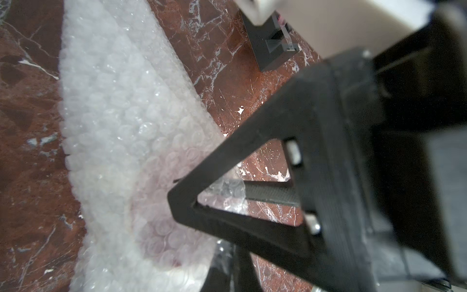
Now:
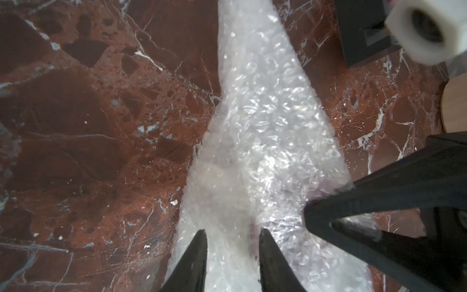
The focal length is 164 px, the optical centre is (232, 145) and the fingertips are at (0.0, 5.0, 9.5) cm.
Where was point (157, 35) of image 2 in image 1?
[49, 43]
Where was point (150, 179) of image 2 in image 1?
[48, 194]
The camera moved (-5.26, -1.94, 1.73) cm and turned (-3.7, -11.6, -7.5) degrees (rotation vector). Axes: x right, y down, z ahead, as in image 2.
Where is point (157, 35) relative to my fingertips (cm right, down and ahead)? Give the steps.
Match in image 1: (49, 43)
Lens distortion: small
Without the rotation = (49, 43) rotated by (3.7, 11.6, 7.5) degrees = (117, 28)
Parallax in x = 117 - 157 = -40 px
Pixels from centre = 117 - 232 = -115 px
Depth = (focal length * move right - pixels from centre * move ahead) / parallax = (164 * (-5.26) - (-115) * 1.73) / (-40) = (-862.64 - (-198.95)) / (-40) = -663.69 / (-40) = 16.6 cm
Right of the camera: about -7.6 cm
Down from the camera: about -10.4 cm
Offset = (right, down, depth) - fingertips = (-7.6, -10.4, 16.6) - (0.0, 5.0, 9.5) = (-7.6, -15.4, 7.1) cm
Would the fingertips close on that exact spot? no
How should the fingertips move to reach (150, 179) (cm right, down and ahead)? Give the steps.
Match in image 1: (48, 194)
Lens distortion: small
Without the rotation = (48, 194) rotated by (3.7, 11.6, 7.5) degrees = (108, 157)
Parallax in x = 108 - 150 = -42 px
Pixels from centre = 108 - 232 = -124 px
Depth = (focal length * move right - pixels from centre * move ahead) / parallax = (164 * (-5.26) - (-124) * 1.73) / (-42) = (-862.64 - (-214.52)) / (-42) = -648.12 / (-42) = 15.4 cm
Right of the camera: about -7.7 cm
Down from the camera: about 3.0 cm
Offset = (right, down, depth) - fingertips = (-7.7, 3.0, 15.4) - (0.0, 5.0, 9.5) = (-7.7, -2.0, 5.9) cm
Would the fingertips close on that exact spot? no
